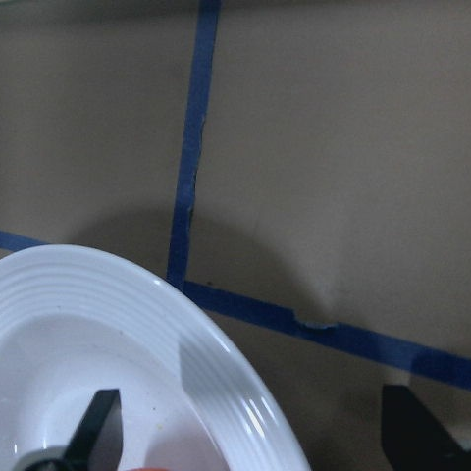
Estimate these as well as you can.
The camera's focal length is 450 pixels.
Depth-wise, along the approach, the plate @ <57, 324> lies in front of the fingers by 1.5 in.
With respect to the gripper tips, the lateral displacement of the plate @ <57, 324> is 3.2 in to the left.
